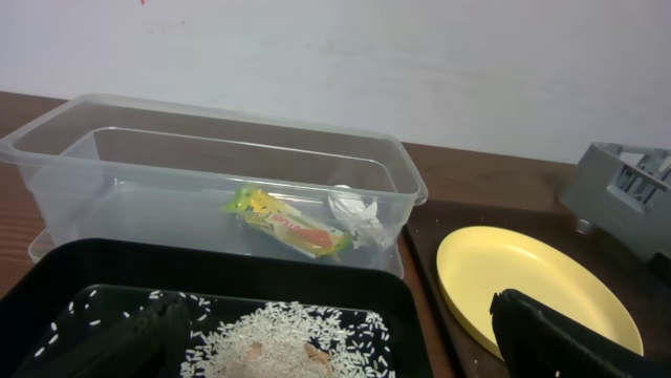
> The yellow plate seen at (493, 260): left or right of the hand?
right
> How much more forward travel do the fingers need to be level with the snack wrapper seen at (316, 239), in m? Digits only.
0.171
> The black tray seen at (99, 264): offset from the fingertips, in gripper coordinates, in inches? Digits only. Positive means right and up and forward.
(-7.2, -3.7, 5.4)
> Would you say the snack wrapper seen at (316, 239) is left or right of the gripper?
left
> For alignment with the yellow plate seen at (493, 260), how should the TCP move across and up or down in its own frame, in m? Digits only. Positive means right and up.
(0.173, -0.166)
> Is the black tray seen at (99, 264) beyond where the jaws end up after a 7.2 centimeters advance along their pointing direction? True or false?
true
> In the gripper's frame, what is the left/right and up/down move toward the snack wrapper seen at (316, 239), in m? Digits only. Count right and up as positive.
(-0.018, -0.094)
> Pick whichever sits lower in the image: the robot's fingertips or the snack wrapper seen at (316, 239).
the robot's fingertips
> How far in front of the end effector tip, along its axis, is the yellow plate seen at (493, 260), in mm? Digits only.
235
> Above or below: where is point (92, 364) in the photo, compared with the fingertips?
below
